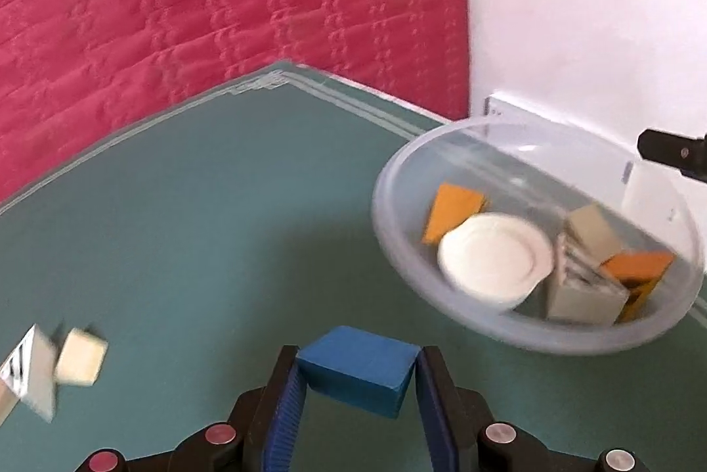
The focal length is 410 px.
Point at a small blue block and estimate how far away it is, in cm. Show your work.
Pixel: (363, 369)
Edge pixels: (302, 348), (408, 383)
Span in pixels = √((408 − 302)² + (383 − 348)²) = 112 px
Actual span ≈ 3.1 cm
Depth = focal length × actual span ÷ span in pixels = 410 × 3.1 ÷ 112 = 11.3 cm
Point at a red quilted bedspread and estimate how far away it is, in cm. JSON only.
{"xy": [71, 16], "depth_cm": 38.0}
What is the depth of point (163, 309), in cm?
24.8
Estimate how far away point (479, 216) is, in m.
0.246
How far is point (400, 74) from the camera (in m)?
0.795
